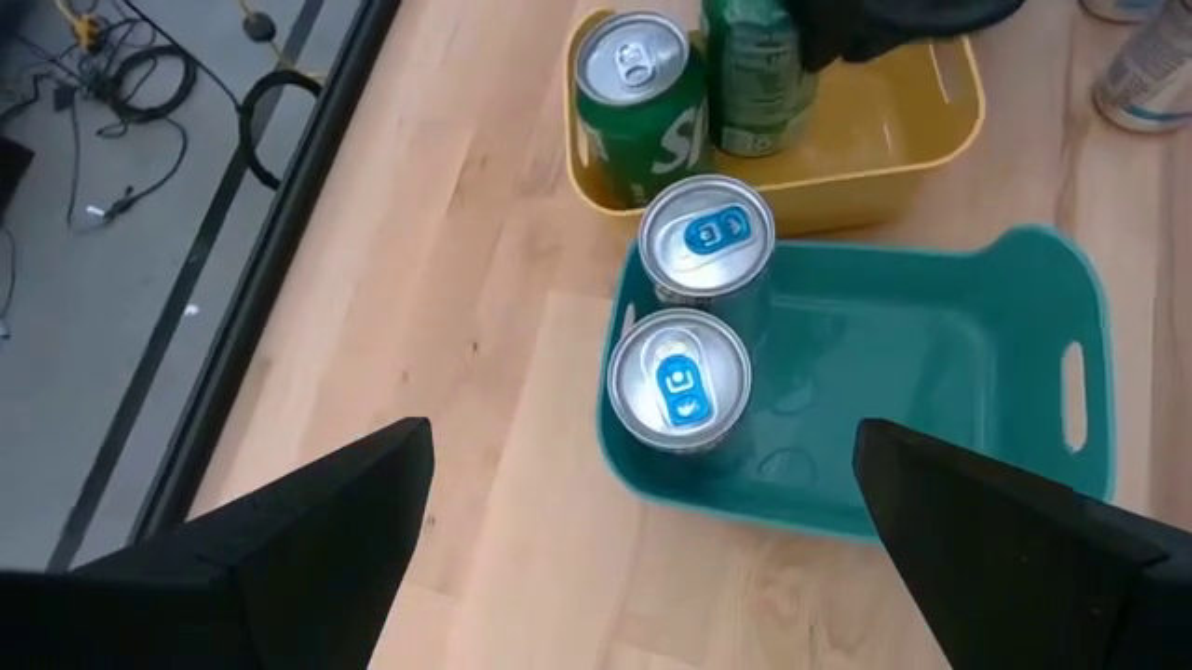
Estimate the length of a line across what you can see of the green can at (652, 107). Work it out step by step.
Physical span ≈ 6.3 cm
Endpoints: (578, 113), (706, 103)
Apparent span = √((706 − 578)² + (113 − 103)²) = 128 px
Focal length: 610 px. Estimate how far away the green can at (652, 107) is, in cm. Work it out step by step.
Distance from the camera = focal length × physical span / apparent span = 610 × 6.3 / 128 = 30.0 cm
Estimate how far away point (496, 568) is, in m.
0.353
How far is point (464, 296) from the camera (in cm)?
41.4
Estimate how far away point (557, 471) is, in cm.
36.3
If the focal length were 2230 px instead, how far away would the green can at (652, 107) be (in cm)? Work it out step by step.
Distance from the camera = focal length × physical span / apparent span = 2230 × 6.3 / 128 = 109.8 cm
